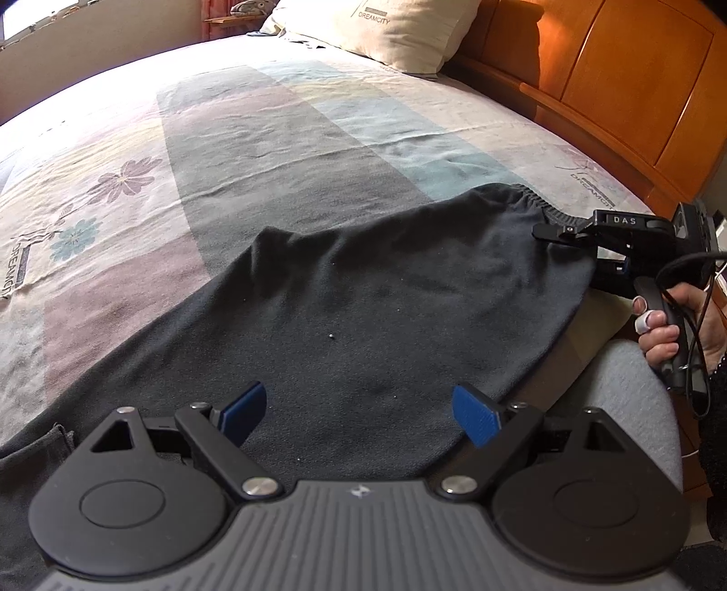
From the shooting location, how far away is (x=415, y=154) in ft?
1.372

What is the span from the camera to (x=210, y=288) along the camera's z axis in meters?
0.232

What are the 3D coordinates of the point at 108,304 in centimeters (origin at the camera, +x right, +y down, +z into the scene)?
(-21.3, -0.2, 23.1)

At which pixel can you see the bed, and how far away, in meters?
(255, 150), 0.386 meters

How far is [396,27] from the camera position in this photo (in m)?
0.615

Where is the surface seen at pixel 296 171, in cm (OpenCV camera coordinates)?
(-7.2, -15.5, 36.1)

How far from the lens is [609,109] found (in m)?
0.476

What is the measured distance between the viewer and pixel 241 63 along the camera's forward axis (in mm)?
682

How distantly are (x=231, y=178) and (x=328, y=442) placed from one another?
0.301m

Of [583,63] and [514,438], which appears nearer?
[514,438]

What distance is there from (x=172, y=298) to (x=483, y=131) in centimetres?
54.7

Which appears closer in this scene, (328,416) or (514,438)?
(514,438)

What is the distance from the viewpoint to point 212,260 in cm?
27.2

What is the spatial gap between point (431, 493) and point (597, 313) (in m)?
0.328

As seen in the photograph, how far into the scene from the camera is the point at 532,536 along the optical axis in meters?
0.043

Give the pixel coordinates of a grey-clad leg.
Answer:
(636, 387)

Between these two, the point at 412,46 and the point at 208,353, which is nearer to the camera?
the point at 208,353

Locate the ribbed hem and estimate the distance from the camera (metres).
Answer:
[531,195], 0.346 metres

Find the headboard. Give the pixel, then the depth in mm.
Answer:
[604, 77], 445 mm

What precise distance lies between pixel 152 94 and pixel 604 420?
860 mm

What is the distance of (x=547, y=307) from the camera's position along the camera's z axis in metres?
0.274
